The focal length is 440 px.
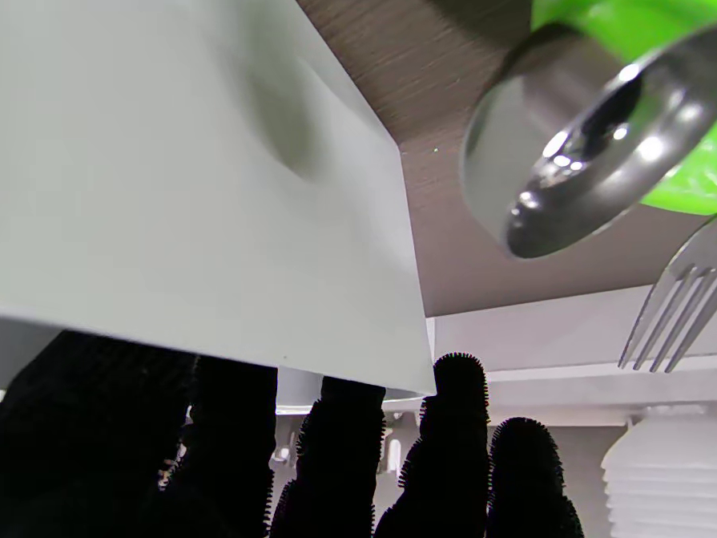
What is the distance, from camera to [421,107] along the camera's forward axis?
0.515 feet

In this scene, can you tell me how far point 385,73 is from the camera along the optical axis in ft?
0.465

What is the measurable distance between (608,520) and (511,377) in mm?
115

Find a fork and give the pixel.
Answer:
(702,294)

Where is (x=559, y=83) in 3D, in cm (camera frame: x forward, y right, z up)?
(4.8, 2.0, 1.9)

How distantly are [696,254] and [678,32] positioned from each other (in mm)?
96

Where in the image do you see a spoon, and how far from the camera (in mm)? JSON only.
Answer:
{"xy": [598, 155], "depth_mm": 65}

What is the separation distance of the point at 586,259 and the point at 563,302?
9.3cm

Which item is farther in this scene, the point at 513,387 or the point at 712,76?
the point at 513,387

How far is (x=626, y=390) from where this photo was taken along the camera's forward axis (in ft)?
1.088

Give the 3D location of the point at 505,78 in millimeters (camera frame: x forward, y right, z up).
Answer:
(53, 16, 21)

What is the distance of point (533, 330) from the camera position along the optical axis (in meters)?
0.386

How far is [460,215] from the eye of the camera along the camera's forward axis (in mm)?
236

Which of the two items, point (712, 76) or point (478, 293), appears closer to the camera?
point (712, 76)

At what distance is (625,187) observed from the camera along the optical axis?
67 millimetres

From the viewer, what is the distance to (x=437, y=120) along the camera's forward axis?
0.164 meters

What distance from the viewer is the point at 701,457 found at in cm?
29.3

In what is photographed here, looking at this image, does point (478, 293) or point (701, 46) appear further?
point (478, 293)

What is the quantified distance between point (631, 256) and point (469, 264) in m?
0.099
